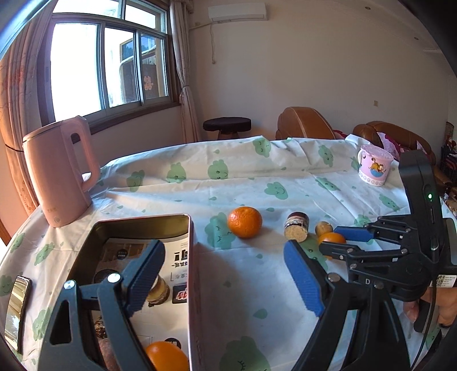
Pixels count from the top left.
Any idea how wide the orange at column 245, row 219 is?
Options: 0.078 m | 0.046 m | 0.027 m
0.046 m
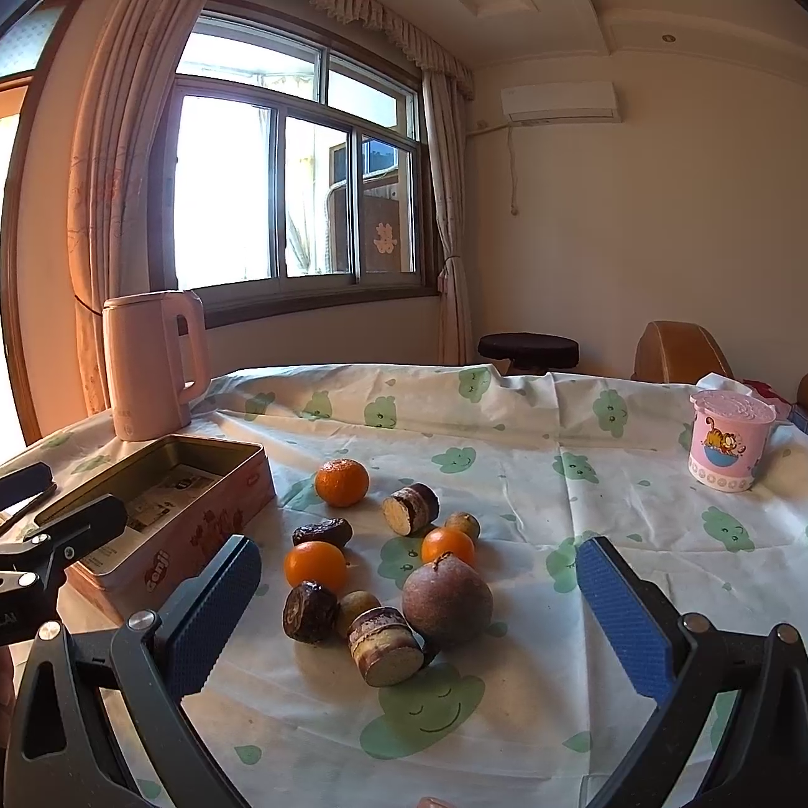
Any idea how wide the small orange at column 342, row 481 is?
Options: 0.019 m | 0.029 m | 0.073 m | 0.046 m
0.046 m
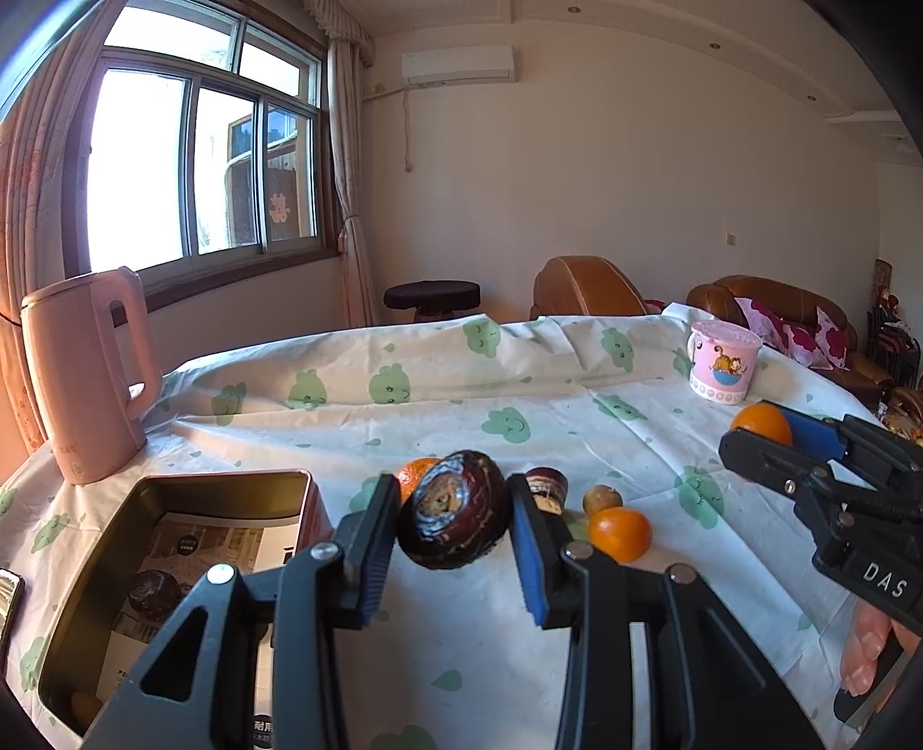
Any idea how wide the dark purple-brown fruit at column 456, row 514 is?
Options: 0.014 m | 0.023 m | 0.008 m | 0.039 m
0.039 m
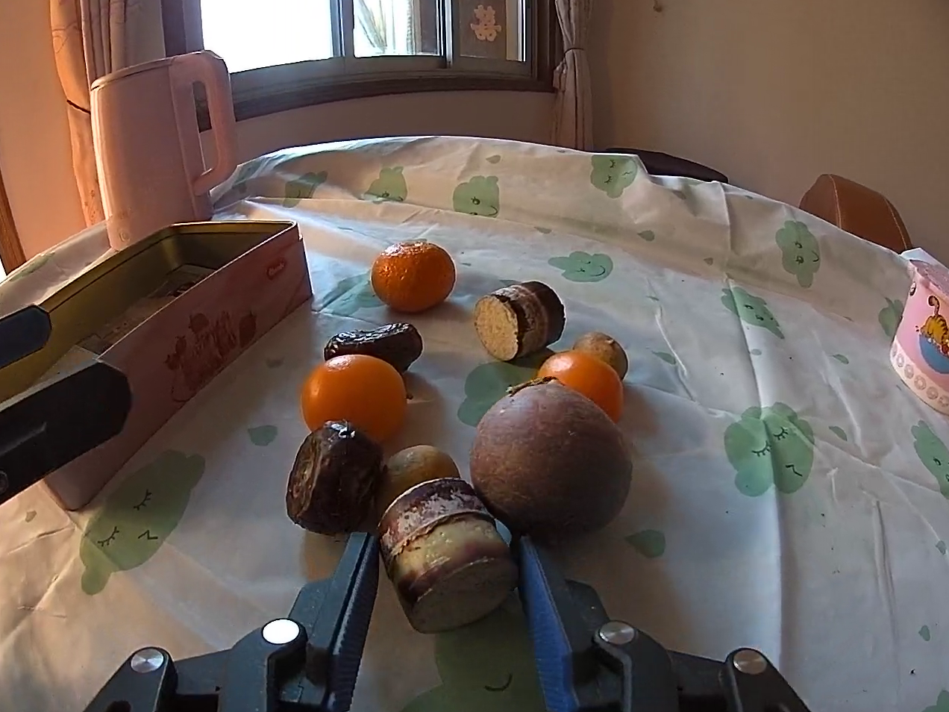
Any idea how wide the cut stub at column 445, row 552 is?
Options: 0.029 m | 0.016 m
0.029 m
